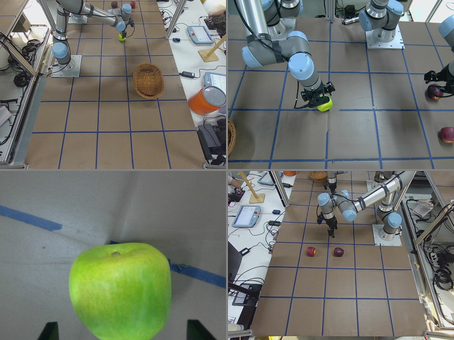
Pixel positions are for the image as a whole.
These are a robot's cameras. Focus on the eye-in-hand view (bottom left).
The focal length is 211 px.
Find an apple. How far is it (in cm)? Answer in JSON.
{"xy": [120, 293], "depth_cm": 13.8}
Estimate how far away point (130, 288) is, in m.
0.14
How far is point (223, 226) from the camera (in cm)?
18.4
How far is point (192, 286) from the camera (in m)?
0.20
